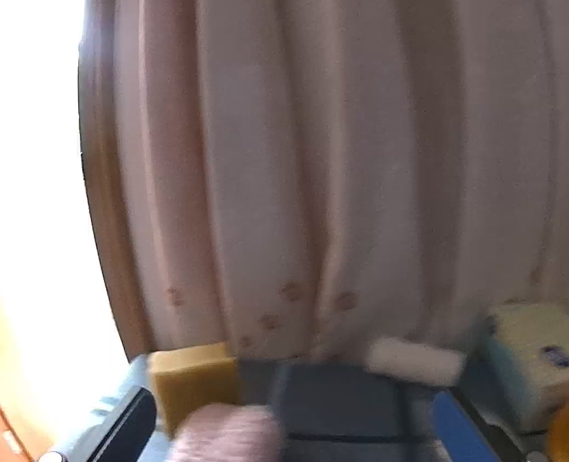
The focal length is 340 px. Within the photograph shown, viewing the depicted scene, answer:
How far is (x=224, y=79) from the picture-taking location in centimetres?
22.1

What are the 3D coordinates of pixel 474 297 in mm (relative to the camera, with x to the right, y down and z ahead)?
(171, 54, 263)

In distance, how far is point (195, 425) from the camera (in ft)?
0.585

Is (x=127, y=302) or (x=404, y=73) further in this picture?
(x=127, y=302)

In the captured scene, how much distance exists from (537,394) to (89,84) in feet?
1.686

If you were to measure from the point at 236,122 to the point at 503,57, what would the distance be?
215 millimetres

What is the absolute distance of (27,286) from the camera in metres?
0.600

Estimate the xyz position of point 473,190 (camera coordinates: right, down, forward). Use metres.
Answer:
(0.149, -0.038, 0.237)

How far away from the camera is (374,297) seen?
10.22 inches

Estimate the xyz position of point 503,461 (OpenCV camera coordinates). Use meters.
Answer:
(0.052, 0.051, 0.052)

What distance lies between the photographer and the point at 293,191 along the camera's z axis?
9.87 inches

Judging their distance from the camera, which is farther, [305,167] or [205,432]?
[305,167]

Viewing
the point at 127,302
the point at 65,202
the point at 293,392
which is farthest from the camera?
the point at 65,202

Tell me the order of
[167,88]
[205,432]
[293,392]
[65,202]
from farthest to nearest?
[65,202]
[293,392]
[167,88]
[205,432]

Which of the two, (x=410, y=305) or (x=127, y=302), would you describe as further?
(x=127, y=302)

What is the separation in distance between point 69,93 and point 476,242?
1.617ft

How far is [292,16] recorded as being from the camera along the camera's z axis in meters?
0.223

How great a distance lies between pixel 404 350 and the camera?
10.16 inches

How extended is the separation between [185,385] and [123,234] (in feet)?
0.687

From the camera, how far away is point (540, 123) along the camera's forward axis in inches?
8.30

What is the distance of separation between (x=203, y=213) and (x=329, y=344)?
0.154 metres

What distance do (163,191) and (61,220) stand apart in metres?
0.301

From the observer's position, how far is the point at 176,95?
0.747 ft
